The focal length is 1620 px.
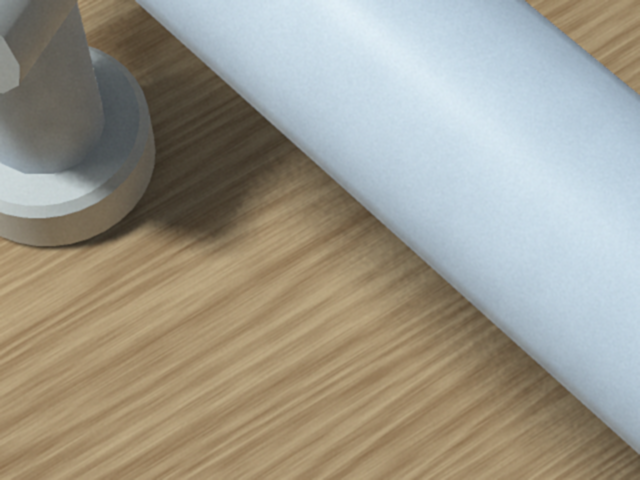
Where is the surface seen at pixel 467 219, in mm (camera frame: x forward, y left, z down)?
(319, -29, -4)

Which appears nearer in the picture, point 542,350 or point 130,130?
point 542,350

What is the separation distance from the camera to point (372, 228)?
74.5cm

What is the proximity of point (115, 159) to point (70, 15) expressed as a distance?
0.307 ft

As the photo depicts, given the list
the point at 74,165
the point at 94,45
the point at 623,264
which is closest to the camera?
the point at 623,264

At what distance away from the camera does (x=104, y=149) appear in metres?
0.725

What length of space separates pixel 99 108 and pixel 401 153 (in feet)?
1.352

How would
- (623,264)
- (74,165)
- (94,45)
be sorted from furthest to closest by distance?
(94,45) → (74,165) → (623,264)

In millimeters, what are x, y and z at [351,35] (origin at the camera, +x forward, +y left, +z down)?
(325, -6, -41)

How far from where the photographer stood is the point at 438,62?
0.320 metres

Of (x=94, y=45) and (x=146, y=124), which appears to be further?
(x=94, y=45)

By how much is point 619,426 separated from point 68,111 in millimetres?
411

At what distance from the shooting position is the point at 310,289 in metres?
0.731

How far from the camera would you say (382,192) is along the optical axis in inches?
13.05

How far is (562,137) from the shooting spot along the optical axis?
0.313 m

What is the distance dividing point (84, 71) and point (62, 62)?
2.4cm

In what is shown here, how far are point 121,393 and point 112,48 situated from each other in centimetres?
18.2

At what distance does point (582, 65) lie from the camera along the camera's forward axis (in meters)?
0.326

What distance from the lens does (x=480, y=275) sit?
1.061 ft

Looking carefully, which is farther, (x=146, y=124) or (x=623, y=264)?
(x=146, y=124)

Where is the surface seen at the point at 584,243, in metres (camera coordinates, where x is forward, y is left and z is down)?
(0.308, -0.050, 0.001)

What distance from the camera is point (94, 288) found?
73.2 centimetres

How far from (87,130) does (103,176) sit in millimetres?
22
